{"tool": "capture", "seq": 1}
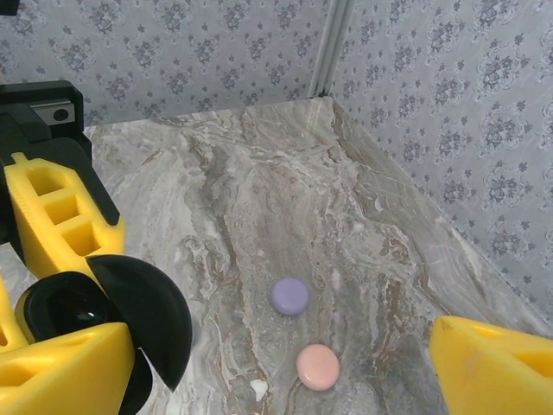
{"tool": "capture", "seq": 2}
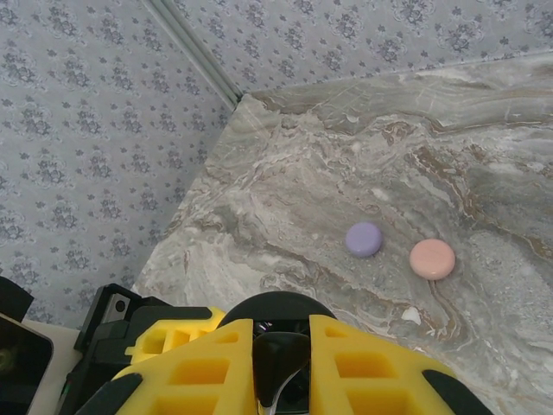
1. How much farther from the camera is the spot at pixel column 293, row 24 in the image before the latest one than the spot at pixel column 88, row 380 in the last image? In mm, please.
563
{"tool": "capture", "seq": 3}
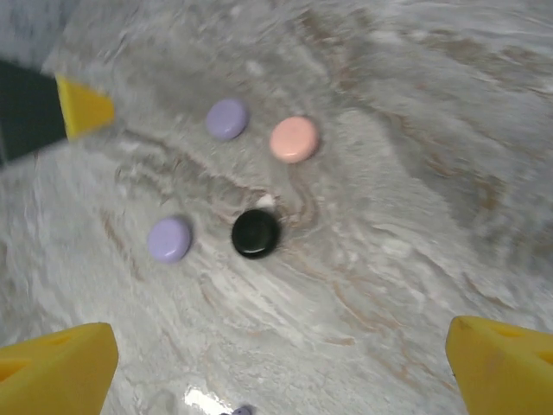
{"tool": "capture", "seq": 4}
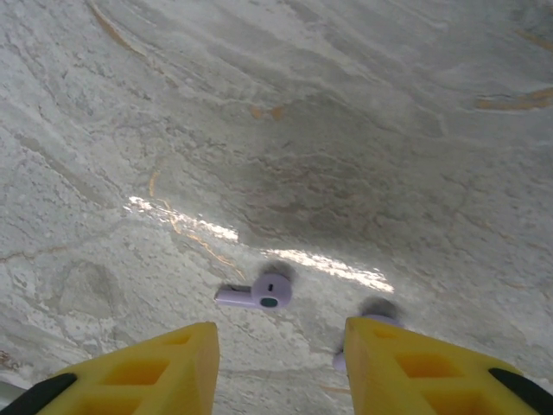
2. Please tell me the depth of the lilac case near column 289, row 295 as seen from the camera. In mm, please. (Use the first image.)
431
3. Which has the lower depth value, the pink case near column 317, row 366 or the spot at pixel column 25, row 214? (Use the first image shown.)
spot at pixel column 25, row 214
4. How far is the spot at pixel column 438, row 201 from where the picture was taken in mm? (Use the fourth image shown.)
119
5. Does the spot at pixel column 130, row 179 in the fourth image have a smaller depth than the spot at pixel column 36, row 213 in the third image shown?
yes
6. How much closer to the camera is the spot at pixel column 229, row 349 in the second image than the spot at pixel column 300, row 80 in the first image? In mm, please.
744
